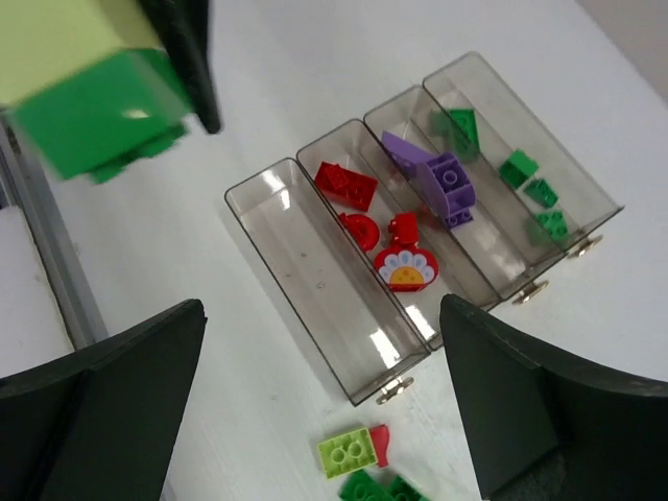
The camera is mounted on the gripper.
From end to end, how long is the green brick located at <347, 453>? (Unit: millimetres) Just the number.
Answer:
48
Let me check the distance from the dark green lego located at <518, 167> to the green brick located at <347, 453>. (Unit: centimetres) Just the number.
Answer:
33.9
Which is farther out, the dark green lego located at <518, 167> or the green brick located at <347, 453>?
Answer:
dark green lego
